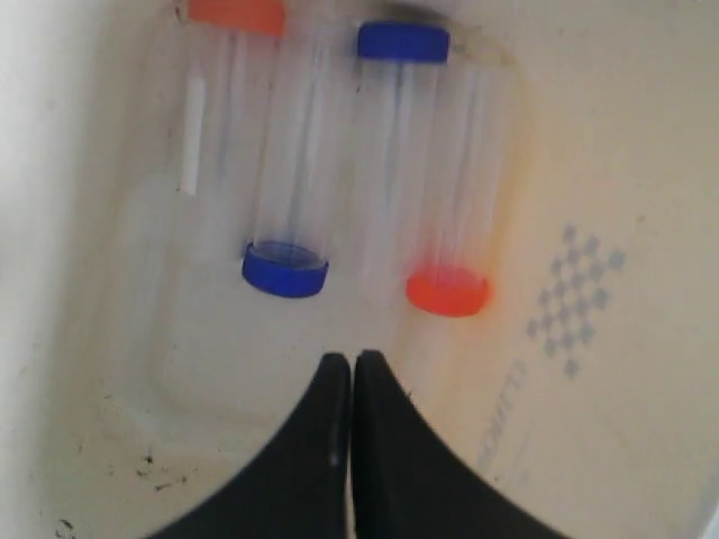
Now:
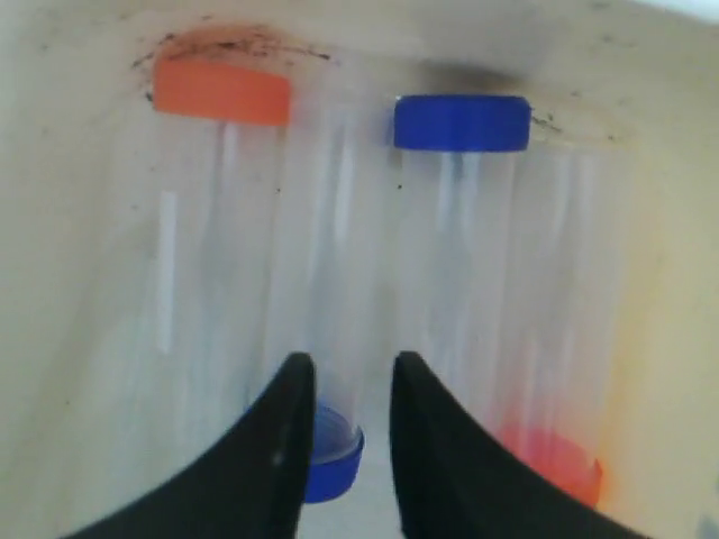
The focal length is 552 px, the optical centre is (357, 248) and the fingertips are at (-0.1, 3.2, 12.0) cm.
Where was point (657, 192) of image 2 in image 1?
[530, 102]
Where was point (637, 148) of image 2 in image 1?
[518, 71]
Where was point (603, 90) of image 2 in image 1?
[499, 27]
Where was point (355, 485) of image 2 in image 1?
[323, 291]
